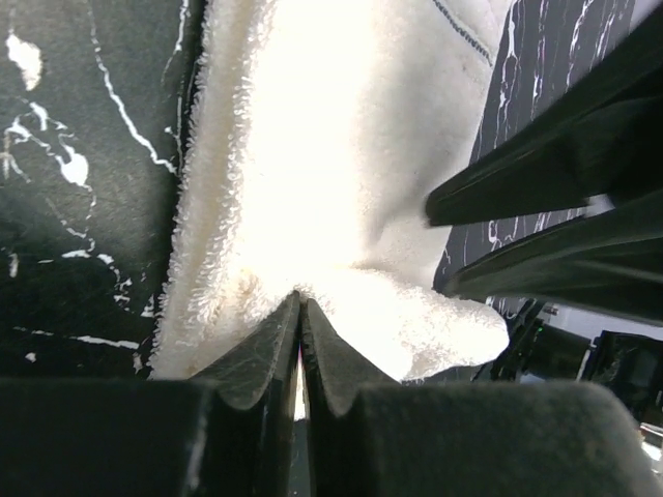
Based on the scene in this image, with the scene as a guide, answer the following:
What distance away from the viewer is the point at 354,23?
0.133m

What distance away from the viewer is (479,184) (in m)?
0.161

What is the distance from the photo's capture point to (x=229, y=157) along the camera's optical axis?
0.109m

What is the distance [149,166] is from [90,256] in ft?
0.085

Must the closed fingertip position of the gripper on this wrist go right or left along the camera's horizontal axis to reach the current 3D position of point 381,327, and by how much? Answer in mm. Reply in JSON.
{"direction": "right", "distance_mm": 31}

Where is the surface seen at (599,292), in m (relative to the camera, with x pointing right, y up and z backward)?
(0.093, -0.015, -0.161)

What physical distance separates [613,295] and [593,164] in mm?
47

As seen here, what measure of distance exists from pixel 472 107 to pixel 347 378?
0.510ft

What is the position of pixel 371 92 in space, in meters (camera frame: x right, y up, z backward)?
(0.013, 0.050, -0.145)

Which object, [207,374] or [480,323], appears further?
[480,323]

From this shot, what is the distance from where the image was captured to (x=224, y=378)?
0.081 meters

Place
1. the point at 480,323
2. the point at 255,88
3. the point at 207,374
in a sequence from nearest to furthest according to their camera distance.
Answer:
the point at 207,374 → the point at 255,88 → the point at 480,323

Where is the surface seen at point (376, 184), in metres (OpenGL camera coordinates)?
(0.015, 0.022, -0.157)

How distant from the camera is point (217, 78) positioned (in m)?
0.109

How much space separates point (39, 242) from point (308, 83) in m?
0.079

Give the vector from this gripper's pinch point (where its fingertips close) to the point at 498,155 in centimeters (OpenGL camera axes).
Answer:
(6.9, 5.2, -0.8)

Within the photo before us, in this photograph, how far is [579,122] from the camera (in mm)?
146

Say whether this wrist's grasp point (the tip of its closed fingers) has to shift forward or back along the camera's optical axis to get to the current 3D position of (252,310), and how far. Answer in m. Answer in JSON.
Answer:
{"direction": "back", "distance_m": 0.023}

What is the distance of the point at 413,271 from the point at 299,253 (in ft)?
0.247

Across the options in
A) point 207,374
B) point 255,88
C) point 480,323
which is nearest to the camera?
point 207,374

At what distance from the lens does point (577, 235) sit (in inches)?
5.35

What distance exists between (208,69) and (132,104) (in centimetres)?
2.1

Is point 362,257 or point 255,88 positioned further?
point 362,257

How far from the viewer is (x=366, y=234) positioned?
0.526ft

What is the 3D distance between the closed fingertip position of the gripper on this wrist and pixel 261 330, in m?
0.039

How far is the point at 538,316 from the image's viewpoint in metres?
0.535

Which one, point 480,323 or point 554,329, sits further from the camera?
point 554,329
